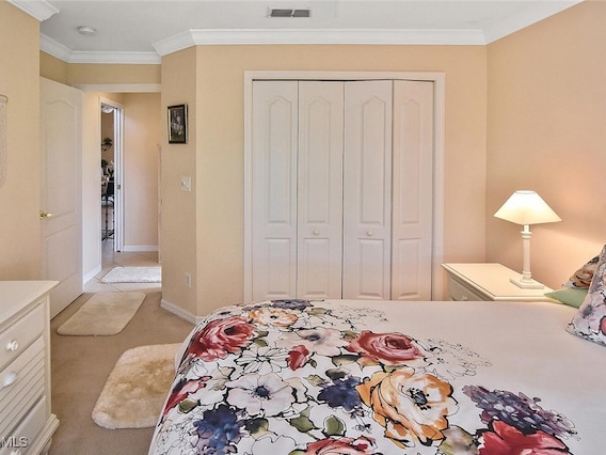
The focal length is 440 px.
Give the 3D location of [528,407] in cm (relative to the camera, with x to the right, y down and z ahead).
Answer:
(59, 47, 116)

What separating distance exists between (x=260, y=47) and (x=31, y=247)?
2.29 metres

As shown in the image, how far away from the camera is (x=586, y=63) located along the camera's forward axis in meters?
2.58

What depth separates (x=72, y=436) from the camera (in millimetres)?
2203

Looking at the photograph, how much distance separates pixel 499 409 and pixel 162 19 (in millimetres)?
3356

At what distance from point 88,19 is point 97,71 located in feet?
3.37

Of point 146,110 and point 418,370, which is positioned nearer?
point 418,370

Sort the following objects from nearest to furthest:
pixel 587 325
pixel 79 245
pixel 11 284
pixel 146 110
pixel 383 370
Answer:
1. pixel 383 370
2. pixel 587 325
3. pixel 11 284
4. pixel 79 245
5. pixel 146 110

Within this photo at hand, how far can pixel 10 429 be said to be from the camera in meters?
1.72

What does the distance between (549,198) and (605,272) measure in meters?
1.32

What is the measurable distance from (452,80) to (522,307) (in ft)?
7.44

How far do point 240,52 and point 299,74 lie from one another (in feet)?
1.70

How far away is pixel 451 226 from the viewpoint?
3733 millimetres

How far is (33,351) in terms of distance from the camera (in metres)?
1.92

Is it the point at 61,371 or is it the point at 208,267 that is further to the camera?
the point at 208,267

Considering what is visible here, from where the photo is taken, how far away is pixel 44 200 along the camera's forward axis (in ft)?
12.2

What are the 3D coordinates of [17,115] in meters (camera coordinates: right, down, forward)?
(-1.76, -0.69, 2.67)

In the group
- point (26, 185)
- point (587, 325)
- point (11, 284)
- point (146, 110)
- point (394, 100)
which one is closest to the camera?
point (587, 325)

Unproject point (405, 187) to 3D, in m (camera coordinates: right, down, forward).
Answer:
(0.86, -0.33, 3.67)

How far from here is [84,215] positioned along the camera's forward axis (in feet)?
16.6

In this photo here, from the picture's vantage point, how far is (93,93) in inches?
201

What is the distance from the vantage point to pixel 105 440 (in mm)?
2177

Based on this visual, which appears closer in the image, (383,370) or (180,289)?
(383,370)
